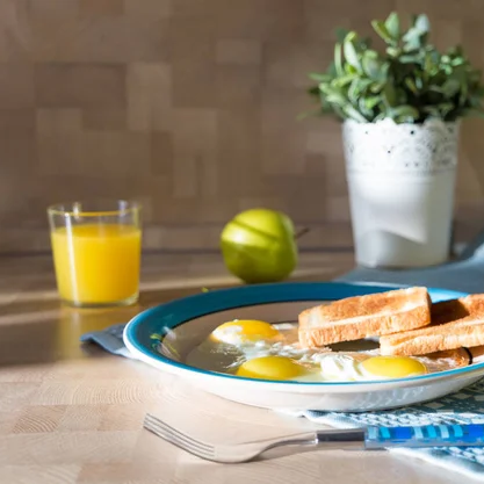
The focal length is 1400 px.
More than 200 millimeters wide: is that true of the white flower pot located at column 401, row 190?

no

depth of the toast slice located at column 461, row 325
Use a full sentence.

In this image, the depth of the toast slice located at column 461, row 325 is roughly 851 millimeters.

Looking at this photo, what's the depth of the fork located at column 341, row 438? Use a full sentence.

Looking through the camera, the fork located at column 341, row 438 is about 748 millimeters away.

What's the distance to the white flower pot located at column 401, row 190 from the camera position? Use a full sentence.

The distance from the camera to the white flower pot located at column 401, row 190 is 1246 millimeters.

